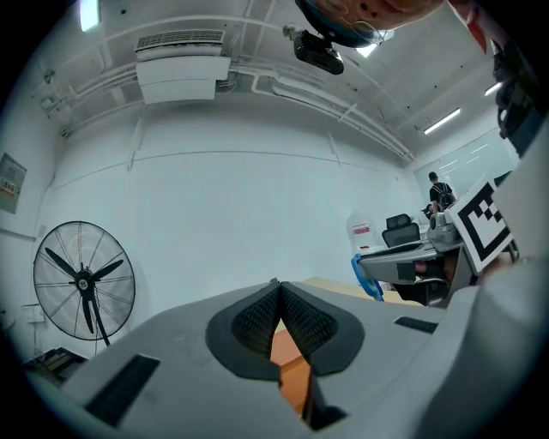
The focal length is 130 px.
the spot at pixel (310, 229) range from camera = 1.24m.
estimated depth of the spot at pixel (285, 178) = 1.28m.
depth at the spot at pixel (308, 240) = 1.20m.
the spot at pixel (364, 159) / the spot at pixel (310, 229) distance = 1.96m.
